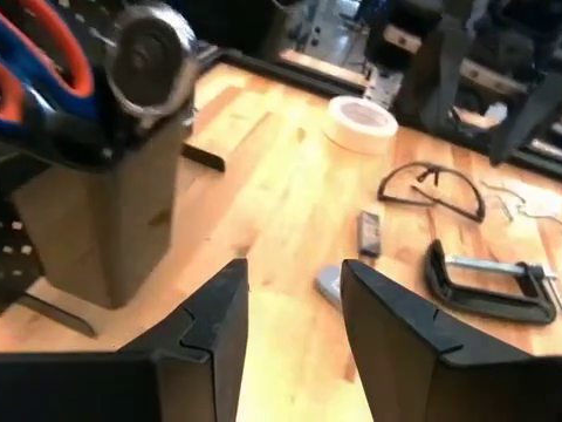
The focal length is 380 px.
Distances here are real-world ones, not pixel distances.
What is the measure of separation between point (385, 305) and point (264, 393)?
0.247m

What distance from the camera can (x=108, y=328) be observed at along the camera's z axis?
297 millimetres

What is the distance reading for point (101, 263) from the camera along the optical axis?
221 mm

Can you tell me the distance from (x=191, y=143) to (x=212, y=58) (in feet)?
0.897

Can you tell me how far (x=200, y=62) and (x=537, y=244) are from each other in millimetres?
604

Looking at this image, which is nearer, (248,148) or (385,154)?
(248,148)

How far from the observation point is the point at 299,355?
32.2 cm

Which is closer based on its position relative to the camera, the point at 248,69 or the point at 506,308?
the point at 506,308

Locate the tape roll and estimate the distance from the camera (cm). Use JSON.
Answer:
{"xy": [361, 123], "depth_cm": 63.4}

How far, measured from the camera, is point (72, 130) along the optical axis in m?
0.181

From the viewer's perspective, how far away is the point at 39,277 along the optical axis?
282 millimetres

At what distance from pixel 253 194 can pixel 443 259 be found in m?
0.230

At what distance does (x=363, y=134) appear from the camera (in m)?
0.576

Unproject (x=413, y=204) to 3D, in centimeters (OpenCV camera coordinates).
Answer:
(18.0, -0.9, 52.2)

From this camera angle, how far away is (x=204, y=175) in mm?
467

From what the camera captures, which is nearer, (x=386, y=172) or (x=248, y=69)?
(x=386, y=172)

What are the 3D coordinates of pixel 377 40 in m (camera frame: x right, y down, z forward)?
(0.075, -0.133, 0.300)

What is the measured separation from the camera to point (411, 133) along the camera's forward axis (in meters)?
0.690
